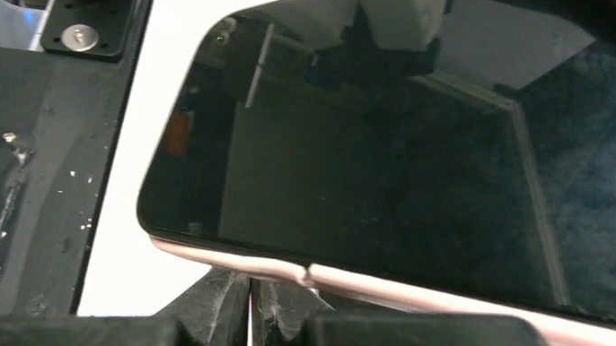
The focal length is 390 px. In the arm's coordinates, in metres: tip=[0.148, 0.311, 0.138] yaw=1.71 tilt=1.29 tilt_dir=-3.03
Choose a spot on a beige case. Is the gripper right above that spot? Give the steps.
Beige case: at (600, 343)
Where the gripper would land: (249, 252)
Offset right in the picture ≈ 0.087 m
Offset up in the picture ≈ -0.036 m
Picture right, in the arm's axes = (cos(yaw), sin(yaw)) = (cos(1.71), sin(1.71)) = (-0.139, 0.990)
Picture up, in the arm's axes = (-sin(yaw), cos(yaw)) = (-0.990, -0.139)
Move = offset right · picture right + offset up · picture up = 0.087 · (-0.139, 0.990) + (-0.036) · (-0.990, -0.139) = (0.024, 0.091) m
Goal = tip + move = (0.148, 0.311) + (0.024, 0.091) = (0.172, 0.402) m
Distance to move = √(0.024² + 0.091²) = 0.094 m
Lined up (within 0.02 m)? 0.094 ≥ 0.02, so no
